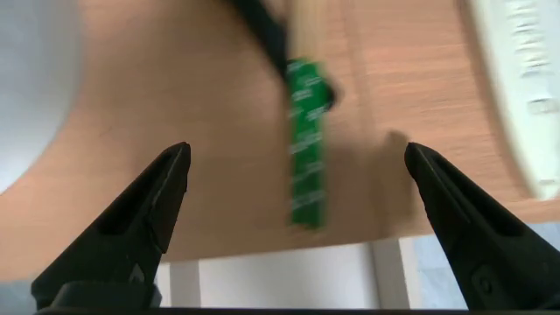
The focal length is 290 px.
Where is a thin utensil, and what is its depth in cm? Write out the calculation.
Location: (308, 144)
Edges: (289, 114), (323, 113)
Size in the image = sqrt((323 - 289)^2 + (114 - 113)^2) = 34 px
Physical size: about 1.5 cm
Distance from the camera = focal length * physical size / size in the image = 290 * 1.5 / 34 = 12.8 cm
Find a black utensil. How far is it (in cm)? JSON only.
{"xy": [262, 31], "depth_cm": 14.0}
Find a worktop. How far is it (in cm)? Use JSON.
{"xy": [176, 105], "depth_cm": 13.9}
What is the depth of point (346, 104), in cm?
13.7
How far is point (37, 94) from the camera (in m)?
0.145
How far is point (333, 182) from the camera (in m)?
0.130
